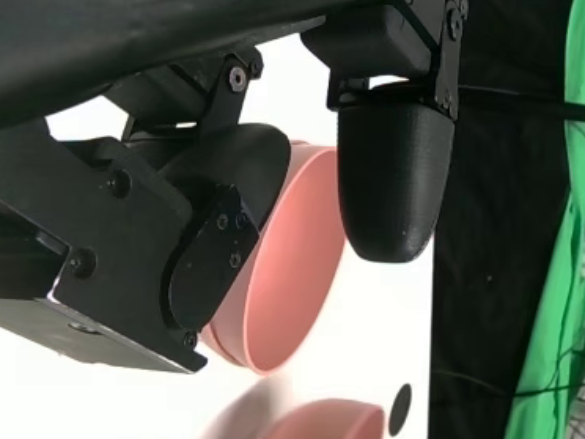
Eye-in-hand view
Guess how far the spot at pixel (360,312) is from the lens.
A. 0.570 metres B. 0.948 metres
A. 0.570 metres
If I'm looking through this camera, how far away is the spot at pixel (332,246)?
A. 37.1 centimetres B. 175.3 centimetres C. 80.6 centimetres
A. 37.1 centimetres
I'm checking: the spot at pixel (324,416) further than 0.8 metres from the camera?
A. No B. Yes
A. No
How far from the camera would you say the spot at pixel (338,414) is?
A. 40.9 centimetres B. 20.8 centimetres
A. 40.9 centimetres
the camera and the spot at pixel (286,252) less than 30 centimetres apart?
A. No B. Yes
A. No
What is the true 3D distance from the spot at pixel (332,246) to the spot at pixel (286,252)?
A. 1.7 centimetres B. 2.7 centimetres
B. 2.7 centimetres
